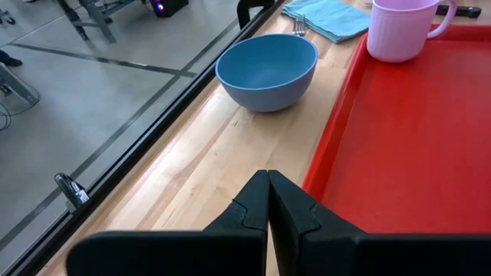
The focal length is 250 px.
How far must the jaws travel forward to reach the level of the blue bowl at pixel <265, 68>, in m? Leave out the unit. 0.358
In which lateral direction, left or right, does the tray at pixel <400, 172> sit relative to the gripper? right
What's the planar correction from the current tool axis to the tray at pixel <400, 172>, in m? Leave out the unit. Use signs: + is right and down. (0.165, 0.077)
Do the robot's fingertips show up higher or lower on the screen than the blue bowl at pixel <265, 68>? Lower.
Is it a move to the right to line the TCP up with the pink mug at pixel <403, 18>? Yes.
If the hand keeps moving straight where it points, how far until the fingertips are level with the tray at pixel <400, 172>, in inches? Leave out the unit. 6.2
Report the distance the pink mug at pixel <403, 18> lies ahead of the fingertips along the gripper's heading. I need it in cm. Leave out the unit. 30.1
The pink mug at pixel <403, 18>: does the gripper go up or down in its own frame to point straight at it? up
